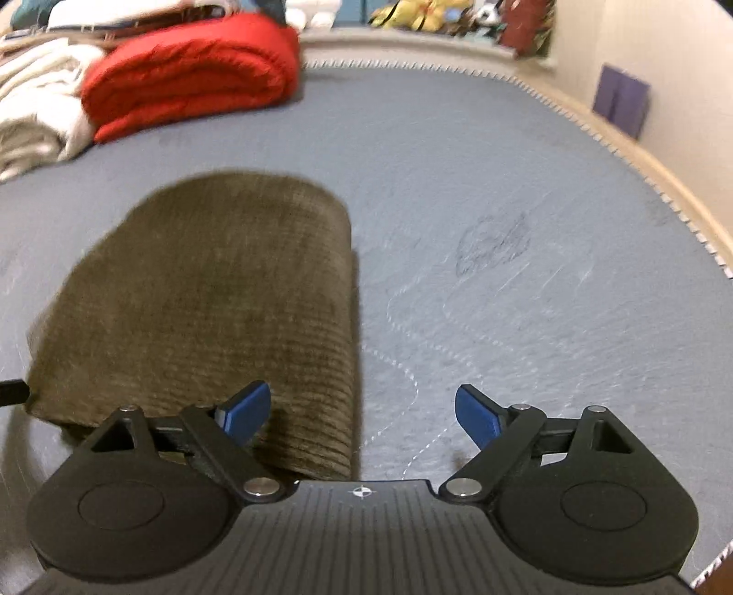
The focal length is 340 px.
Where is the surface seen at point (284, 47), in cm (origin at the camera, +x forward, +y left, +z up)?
(56.9, 17.3, 56.4)

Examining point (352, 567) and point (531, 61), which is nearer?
point (352, 567)

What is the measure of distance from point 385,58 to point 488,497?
4.480ft

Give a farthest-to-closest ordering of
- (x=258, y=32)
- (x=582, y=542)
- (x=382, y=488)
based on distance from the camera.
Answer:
(x=258, y=32), (x=382, y=488), (x=582, y=542)

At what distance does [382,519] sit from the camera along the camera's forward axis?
0.05 m

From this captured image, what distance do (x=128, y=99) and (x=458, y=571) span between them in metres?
0.93

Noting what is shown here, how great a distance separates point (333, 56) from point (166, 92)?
69.7 centimetres

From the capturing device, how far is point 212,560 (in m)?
0.04

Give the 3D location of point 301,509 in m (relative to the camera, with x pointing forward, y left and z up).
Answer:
(0.051, 0.011, -0.035)

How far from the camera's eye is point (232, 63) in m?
0.54

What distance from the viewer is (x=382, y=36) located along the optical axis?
3.132 ft

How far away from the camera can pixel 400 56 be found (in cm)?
101.6

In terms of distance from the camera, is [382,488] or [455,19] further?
[455,19]

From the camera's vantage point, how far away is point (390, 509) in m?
0.05

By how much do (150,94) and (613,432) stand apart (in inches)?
35.79

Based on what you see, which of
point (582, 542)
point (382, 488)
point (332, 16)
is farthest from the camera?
point (332, 16)

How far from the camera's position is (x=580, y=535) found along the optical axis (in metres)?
0.04

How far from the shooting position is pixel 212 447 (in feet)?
0.23

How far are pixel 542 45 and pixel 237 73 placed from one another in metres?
1.18

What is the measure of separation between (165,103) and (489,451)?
0.89 meters

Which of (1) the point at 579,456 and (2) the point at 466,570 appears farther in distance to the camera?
(1) the point at 579,456

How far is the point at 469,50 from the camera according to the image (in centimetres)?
98.7

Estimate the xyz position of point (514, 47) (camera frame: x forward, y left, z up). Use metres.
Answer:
(0.984, -0.610, 1.052)
